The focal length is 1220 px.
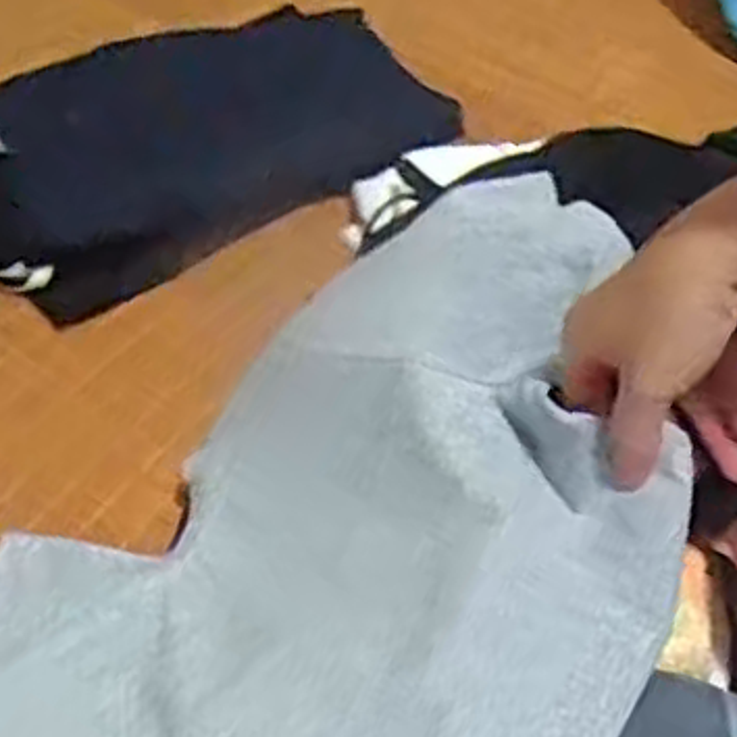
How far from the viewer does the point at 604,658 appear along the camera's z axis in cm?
45.8

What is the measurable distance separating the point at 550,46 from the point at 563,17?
27 mm

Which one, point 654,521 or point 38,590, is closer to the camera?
point 654,521

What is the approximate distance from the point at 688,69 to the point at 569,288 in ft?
1.405

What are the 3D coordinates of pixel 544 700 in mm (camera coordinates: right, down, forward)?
(65, 123, 443)

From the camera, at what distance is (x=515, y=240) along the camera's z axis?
0.576 m

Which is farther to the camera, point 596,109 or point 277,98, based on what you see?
point 596,109

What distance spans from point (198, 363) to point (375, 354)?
0.188m

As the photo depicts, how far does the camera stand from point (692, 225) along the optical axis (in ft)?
1.419

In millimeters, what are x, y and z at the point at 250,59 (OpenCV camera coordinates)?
(-79, -209, 834)

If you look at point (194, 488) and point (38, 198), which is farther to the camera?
point (38, 198)

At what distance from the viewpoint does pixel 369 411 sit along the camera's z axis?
567 millimetres

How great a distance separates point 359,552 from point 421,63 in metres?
0.524

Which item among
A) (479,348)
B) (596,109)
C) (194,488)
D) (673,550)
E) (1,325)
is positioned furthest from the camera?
(596,109)

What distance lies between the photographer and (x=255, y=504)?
58.3 centimetres

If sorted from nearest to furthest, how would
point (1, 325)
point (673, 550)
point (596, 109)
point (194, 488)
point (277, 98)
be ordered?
point (673, 550), point (194, 488), point (1, 325), point (277, 98), point (596, 109)

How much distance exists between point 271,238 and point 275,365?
0.167m

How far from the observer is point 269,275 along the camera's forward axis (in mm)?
766

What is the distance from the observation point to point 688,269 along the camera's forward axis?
444mm

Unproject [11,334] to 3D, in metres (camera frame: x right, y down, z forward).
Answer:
(-0.213, -0.020, 0.742)

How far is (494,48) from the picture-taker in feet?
3.021

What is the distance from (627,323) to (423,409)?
0.379 feet

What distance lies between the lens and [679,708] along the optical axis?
0.465m
